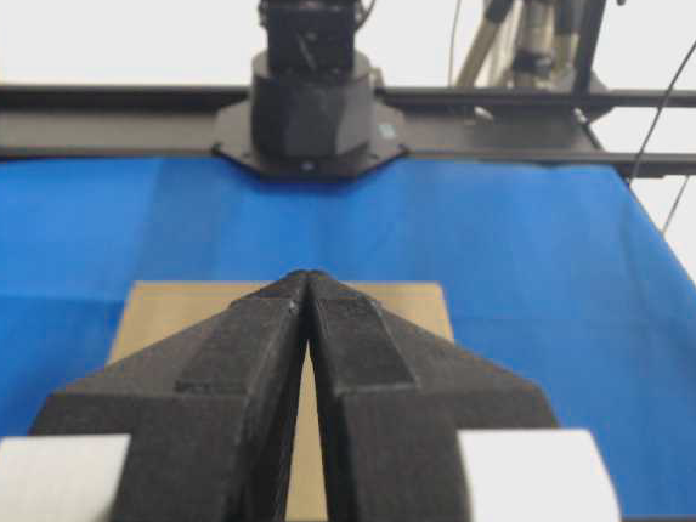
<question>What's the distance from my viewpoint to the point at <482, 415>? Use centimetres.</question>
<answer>Approximately 8.3 cm</answer>
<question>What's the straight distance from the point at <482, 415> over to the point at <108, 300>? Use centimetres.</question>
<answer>Approximately 55.2 cm</answer>
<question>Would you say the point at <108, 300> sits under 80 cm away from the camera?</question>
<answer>Yes</answer>
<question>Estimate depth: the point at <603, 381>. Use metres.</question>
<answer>Approximately 0.529 m</answer>
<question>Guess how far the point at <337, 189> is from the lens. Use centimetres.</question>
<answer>Approximately 77.9 cm</answer>
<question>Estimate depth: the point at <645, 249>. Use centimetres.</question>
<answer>Approximately 68.8 cm</answer>
